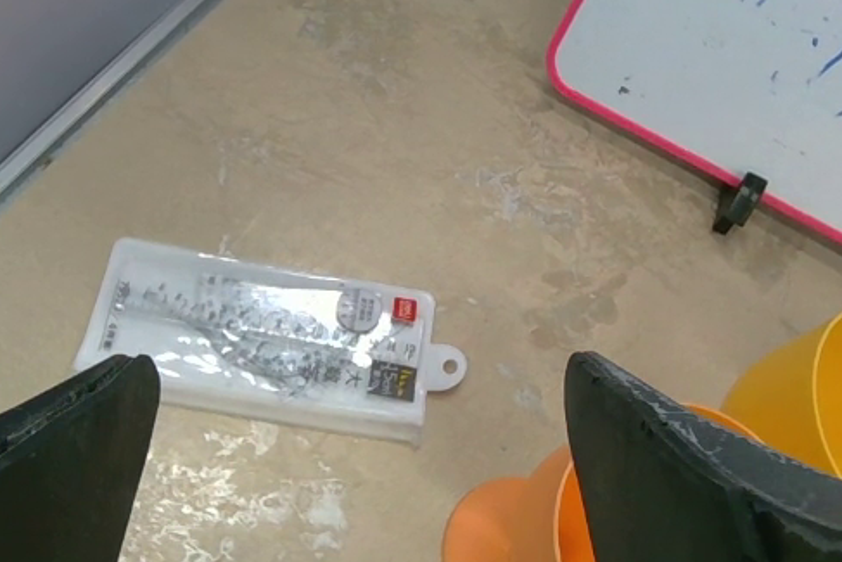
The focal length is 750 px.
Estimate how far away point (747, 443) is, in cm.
9.7
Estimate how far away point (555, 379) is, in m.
0.408
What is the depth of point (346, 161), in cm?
44.1
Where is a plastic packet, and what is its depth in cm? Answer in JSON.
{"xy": [286, 346], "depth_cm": 38.6}
